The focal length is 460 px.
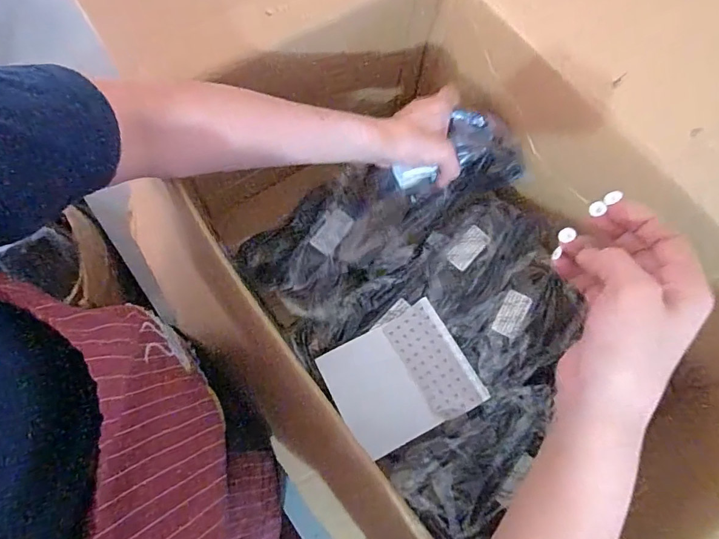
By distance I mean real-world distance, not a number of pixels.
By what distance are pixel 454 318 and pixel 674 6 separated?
39.2 centimetres

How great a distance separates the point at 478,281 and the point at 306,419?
295 millimetres

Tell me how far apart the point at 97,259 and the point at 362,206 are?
1.130 feet

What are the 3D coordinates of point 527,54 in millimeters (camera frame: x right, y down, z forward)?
(180, -232, 491)

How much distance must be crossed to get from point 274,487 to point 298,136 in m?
0.351

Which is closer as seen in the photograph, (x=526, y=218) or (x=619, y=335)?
(x=619, y=335)

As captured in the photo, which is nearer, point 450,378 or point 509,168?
point 450,378

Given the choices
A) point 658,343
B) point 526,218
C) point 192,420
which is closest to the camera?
point 658,343

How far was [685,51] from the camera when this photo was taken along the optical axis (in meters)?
0.468

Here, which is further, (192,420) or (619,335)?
(192,420)

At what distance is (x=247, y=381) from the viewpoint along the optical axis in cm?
41.8

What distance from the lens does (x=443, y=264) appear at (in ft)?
1.851

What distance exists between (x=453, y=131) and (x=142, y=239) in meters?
0.389

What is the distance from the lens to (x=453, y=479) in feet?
1.602

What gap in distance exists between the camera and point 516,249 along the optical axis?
0.588 metres

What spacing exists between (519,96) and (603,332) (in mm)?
367

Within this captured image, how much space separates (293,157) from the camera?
17.04 inches

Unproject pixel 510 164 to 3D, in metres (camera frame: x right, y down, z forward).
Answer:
(0.190, -0.132, 0.574)

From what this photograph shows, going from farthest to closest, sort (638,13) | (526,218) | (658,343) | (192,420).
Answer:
(526,218) → (638,13) → (192,420) → (658,343)

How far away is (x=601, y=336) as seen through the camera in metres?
0.264

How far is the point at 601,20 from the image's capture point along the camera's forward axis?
498 millimetres

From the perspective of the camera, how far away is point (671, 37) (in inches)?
18.58

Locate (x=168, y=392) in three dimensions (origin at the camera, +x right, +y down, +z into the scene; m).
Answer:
(-0.136, 0.087, 0.323)
